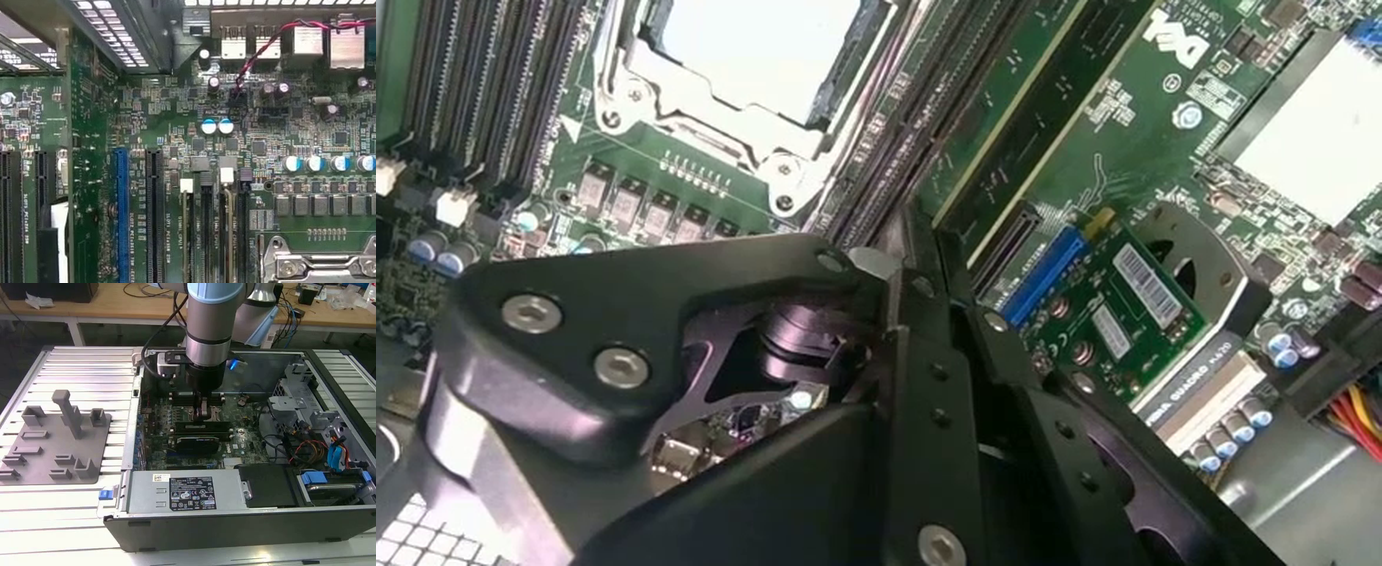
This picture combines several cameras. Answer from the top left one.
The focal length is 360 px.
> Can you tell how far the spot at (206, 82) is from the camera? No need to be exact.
21 centimeters
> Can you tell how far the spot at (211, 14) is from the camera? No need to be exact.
17 centimeters
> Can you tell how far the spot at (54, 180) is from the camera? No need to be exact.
20 centimeters
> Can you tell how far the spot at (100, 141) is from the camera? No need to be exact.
17 centimeters
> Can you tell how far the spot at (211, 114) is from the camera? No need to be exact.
20 centimeters
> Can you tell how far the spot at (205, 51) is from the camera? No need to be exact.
20 centimeters
